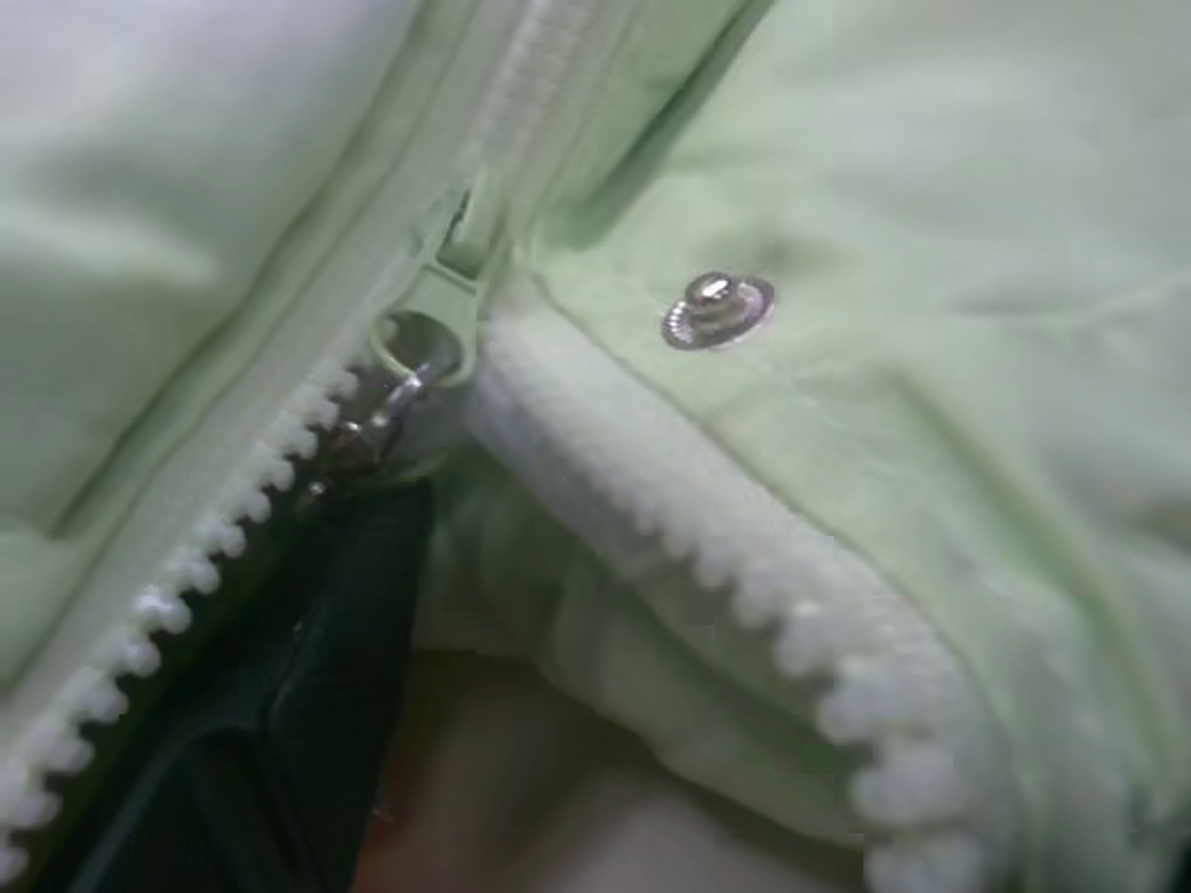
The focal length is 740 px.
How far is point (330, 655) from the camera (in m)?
0.065
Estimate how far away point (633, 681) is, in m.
0.081
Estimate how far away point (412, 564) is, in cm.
7.6
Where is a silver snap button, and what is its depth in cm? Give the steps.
Location: (719, 306)
Endpoints: (666, 342), (761, 279)
Apparent size = √((761 - 666)² + (342 - 279)²) = 114 px
Real size ≈ 1.2 cm
Depth = focal length · real size / apparent size = 740 · 1.2 / 114 = 7.8 cm
